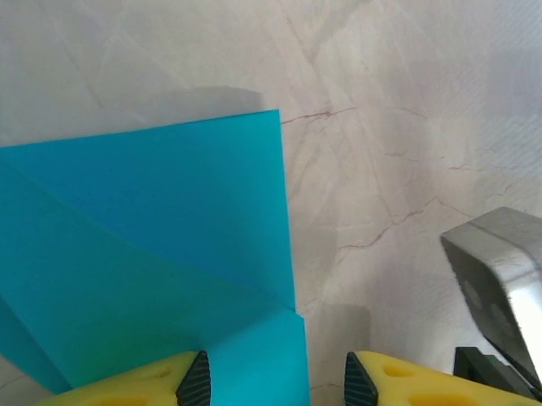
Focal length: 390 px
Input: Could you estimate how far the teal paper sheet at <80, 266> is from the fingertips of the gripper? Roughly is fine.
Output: About 2 inches straight-line.
